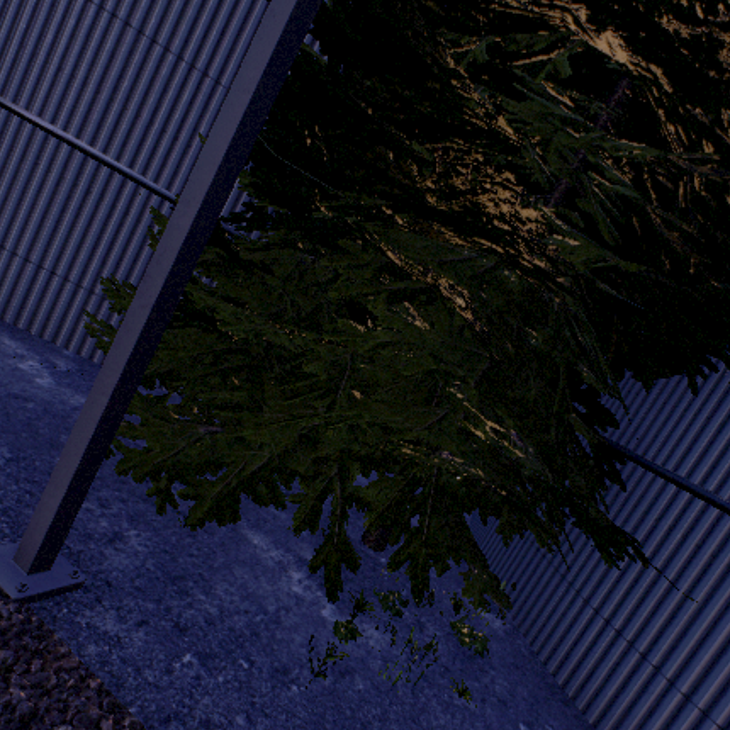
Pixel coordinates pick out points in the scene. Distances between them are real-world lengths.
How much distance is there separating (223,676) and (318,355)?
3.04m

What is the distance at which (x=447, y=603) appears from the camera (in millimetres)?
6670

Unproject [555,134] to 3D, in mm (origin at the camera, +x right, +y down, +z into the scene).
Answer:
(1709, -2012, 5055)

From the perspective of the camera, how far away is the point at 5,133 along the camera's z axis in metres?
8.17

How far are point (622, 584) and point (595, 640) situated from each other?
2.39 feet

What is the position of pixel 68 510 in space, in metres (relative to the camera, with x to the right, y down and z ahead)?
(-1.97, 0.99, 3.60)

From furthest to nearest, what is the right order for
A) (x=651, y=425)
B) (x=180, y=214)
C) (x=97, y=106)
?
(x=97, y=106), (x=651, y=425), (x=180, y=214)

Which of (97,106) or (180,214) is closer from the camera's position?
(180,214)

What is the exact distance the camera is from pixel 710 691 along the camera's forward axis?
478 cm

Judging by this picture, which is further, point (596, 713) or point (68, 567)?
point (596, 713)

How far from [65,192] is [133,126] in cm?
137

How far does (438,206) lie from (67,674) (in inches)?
150

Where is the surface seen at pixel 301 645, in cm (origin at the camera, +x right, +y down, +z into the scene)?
(-54, 239, 437)

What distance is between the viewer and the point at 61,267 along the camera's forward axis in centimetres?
843

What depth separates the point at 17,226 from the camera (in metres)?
8.29

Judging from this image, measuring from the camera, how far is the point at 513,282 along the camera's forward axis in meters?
5.60

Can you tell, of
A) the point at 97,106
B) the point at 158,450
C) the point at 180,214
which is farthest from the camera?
the point at 97,106

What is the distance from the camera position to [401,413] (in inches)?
205

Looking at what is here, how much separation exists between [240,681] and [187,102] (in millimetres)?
7765

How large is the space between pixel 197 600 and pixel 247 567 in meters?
0.87

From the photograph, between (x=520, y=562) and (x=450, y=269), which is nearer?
(x=450, y=269)

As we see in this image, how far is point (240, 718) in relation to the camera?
10.9 feet

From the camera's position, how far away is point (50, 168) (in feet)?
27.0
